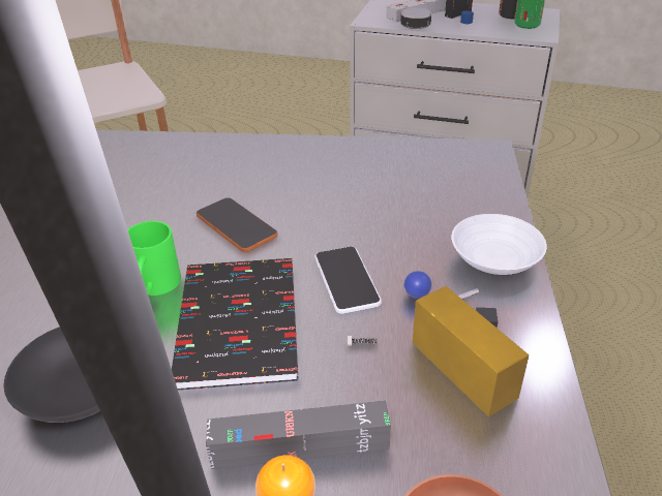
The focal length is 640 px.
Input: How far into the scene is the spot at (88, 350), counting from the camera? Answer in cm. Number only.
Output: 32.2
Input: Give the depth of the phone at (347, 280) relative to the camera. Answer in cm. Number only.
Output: 95.9
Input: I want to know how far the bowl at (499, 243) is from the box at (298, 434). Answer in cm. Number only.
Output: 49.6
